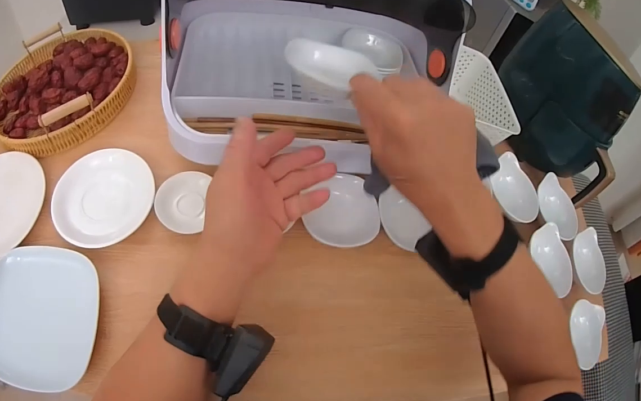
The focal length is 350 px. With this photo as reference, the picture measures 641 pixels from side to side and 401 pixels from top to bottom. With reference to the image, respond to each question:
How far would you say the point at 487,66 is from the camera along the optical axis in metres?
0.568

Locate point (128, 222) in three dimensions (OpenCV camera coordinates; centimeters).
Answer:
(-22.2, 2.2, 35.7)

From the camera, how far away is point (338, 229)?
40.1 centimetres

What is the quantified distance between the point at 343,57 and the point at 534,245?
39.3 centimetres

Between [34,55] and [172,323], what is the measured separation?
582 millimetres

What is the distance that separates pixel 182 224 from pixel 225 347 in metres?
0.165

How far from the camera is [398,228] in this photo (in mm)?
423

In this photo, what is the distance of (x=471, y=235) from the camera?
26.6 cm

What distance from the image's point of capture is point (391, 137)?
0.859 ft

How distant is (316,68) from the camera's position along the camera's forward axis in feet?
1.123

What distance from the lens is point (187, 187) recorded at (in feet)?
1.298

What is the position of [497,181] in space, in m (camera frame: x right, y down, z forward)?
(0.295, -0.038, 0.517)

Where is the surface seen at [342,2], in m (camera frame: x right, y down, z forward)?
(0.050, -0.317, 0.492)

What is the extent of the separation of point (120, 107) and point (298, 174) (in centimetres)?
31.0

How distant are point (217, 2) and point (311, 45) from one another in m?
0.287

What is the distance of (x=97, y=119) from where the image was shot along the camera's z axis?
410mm

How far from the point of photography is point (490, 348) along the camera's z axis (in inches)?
11.73
